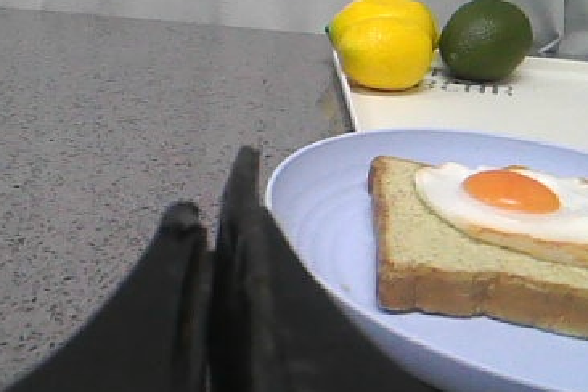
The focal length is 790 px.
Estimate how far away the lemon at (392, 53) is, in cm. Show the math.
Real size ≈ 7.1 cm
Edge pixels: (338, 53), (432, 53)
Apparent size = 432 − 338 = 94 px
Distance from the camera = focal length × real size ÷ apparent size = 790 × 7.1 ÷ 94 = 59.7 cm
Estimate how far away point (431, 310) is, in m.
0.304
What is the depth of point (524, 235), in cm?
31.7
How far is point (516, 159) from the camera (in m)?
0.426
